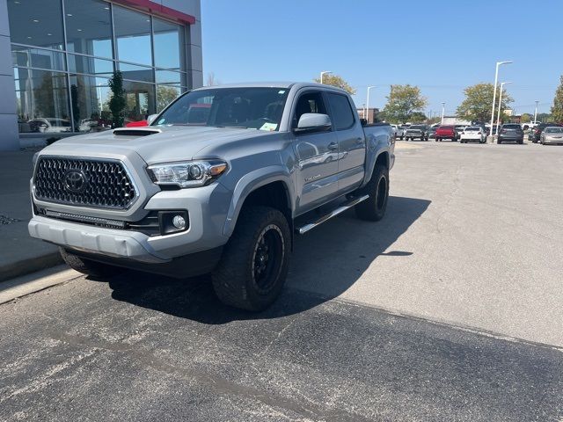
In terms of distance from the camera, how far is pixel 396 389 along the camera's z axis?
279cm

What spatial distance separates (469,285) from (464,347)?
1.45 m

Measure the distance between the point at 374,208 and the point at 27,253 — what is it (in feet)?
15.6

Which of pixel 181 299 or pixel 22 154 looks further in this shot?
pixel 22 154

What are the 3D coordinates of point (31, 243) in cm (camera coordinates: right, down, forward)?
(-281, 36, 515)

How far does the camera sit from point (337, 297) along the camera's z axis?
4242 millimetres

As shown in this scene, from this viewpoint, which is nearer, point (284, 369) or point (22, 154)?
point (284, 369)

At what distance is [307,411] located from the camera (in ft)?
8.40

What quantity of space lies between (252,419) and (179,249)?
1.24 metres

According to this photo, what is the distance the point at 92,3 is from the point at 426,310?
1885 cm

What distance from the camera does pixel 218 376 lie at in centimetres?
290

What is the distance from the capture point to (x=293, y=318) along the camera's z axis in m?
3.76

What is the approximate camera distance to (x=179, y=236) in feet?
10.3

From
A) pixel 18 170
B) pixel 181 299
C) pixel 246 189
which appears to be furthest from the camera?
pixel 18 170

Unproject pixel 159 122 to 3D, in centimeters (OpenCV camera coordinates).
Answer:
(-133, -97, 502)

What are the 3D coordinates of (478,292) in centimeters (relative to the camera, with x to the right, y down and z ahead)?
(190, 78, 443)

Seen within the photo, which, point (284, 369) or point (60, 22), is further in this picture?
point (60, 22)

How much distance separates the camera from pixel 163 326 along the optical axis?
360 centimetres

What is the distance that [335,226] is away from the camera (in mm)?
7047

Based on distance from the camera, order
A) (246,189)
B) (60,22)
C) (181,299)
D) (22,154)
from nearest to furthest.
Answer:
(246,189) → (181,299) → (22,154) → (60,22)

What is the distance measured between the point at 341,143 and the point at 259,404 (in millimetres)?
3548

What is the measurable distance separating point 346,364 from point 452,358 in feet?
2.47

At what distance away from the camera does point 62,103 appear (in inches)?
693
